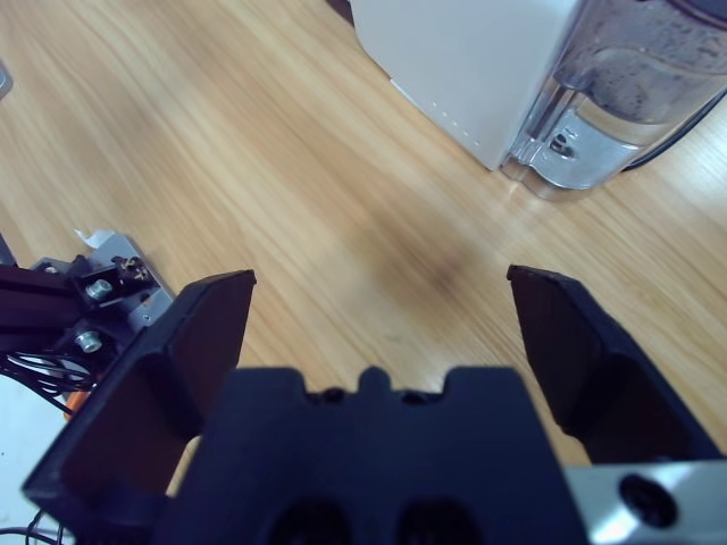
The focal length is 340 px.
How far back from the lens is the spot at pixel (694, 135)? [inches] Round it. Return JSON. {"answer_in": 10}
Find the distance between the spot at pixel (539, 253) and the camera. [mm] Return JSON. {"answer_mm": 264}
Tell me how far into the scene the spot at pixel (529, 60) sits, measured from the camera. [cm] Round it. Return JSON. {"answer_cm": 17}
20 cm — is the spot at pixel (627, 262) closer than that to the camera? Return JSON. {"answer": false}
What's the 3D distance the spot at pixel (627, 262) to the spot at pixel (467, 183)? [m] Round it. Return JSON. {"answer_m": 0.14}
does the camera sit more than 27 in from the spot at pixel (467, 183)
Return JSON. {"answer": false}
